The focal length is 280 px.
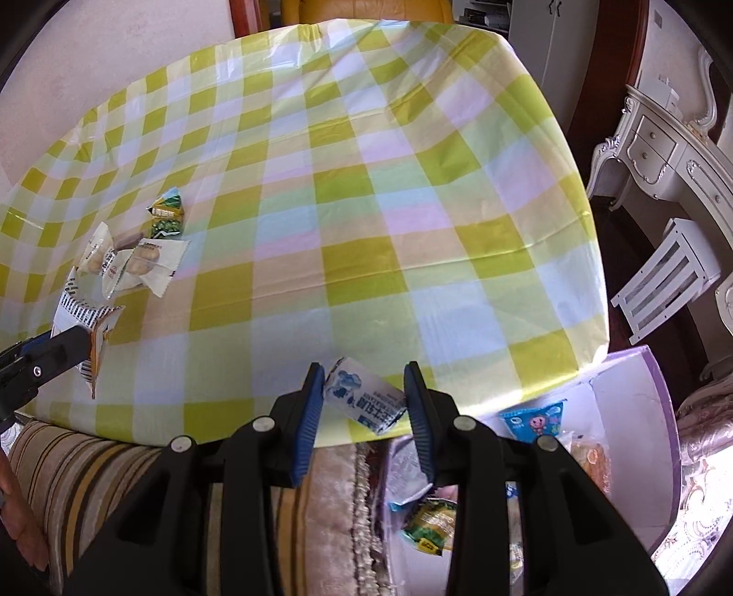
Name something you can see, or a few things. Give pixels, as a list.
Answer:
- small white rack [669,284]
- striped cushion [114,481]
- lilac box [642,412]

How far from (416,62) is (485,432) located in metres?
0.442

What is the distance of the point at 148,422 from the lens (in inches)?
5.88

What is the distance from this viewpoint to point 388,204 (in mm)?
245

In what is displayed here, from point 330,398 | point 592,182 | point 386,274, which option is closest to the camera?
point 330,398

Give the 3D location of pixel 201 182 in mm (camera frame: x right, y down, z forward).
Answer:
(-209, -153, 293)

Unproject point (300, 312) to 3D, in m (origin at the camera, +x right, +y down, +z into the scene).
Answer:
(-0.045, 0.007, 0.193)

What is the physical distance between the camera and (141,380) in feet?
0.542

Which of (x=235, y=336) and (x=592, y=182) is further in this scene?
(x=592, y=182)

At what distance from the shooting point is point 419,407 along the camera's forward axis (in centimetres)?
9.1

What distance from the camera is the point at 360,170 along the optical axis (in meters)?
0.273

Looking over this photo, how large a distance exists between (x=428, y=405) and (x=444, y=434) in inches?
0.57

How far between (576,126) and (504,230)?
1513mm

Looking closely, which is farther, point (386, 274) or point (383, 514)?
point (386, 274)

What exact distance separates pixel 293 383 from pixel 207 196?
24.6 cm

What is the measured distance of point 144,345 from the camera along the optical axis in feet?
0.593

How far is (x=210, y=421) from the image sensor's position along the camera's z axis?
0.503ft

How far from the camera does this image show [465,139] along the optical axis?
0.244 metres
